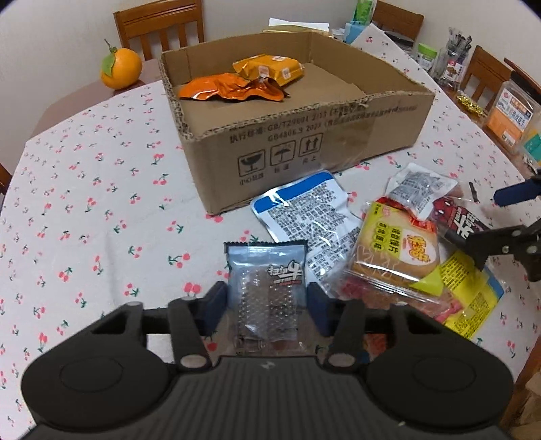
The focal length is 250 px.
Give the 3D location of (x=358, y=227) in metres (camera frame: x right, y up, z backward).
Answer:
(0.071, 0.000, -0.188)

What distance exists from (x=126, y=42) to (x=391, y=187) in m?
1.133

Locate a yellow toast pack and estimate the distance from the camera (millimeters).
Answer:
[395, 250], 134 millimeters

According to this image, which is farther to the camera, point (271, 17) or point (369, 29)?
point (271, 17)

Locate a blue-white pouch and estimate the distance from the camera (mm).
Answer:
(304,209), 191 mm

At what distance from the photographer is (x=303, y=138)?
0.170 metres

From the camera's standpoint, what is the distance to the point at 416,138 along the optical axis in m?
0.244

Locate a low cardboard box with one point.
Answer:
(304, 141)

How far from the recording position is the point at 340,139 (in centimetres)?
18.9

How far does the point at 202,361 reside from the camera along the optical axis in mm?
60

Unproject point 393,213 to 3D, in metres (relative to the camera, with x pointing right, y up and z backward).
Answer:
(0.092, 0.011, -0.168)

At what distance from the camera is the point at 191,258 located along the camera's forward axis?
0.177 metres

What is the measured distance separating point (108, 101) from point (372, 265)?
447mm

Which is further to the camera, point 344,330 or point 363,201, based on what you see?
point 363,201

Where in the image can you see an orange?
(121, 68)

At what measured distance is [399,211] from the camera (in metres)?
0.171

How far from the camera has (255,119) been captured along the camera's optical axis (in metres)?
0.142

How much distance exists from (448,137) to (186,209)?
35.8 cm

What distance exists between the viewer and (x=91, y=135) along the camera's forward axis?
10.56 inches

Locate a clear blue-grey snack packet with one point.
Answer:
(267,277)

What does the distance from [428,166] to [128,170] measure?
1.076 feet

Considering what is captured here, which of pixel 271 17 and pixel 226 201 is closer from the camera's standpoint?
pixel 226 201
